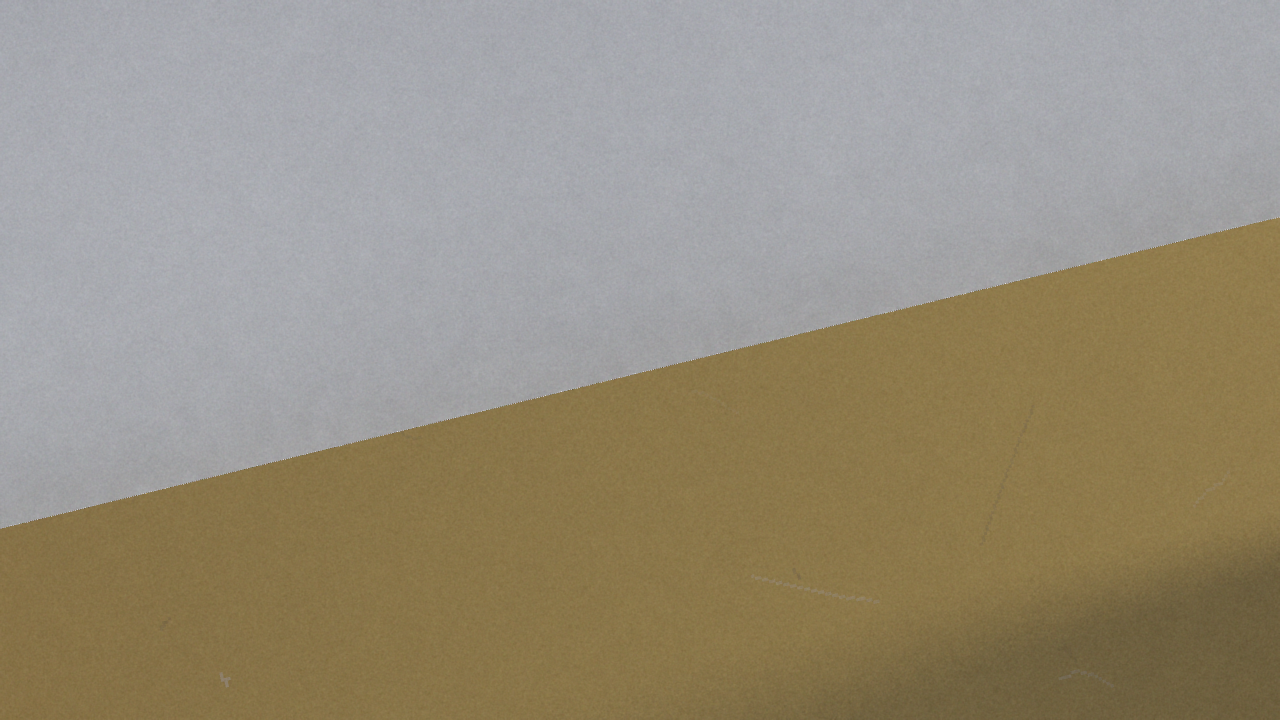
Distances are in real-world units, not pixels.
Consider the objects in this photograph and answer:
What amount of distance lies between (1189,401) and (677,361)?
0.567 metres

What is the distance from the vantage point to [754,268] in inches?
19.41

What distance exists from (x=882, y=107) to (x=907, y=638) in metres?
0.583

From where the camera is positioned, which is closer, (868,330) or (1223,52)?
(1223,52)

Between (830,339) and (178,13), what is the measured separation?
0.581 metres

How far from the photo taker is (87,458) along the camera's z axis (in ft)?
1.712

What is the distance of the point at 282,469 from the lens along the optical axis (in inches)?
41.85

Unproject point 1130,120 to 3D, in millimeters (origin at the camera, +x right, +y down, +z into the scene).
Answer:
(50, -25, 476)

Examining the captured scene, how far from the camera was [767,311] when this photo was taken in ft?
1.648

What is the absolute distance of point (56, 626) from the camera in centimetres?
105.4

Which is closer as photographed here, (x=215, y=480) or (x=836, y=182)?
(x=836, y=182)

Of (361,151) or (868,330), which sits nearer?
(361,151)

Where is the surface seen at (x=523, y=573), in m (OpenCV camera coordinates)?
(-0.026, 0.049, 1.057)

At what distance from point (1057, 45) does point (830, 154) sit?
0.089 ft

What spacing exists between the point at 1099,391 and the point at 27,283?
1.928 ft

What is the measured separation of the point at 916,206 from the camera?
19.12 inches

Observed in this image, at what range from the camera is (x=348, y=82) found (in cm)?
49.0

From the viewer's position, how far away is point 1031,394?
1.066m

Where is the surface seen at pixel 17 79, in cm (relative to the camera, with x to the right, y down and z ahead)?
(-6.7, -3.0, 50.3)

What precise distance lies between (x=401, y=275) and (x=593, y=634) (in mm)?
561

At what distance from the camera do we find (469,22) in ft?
1.595
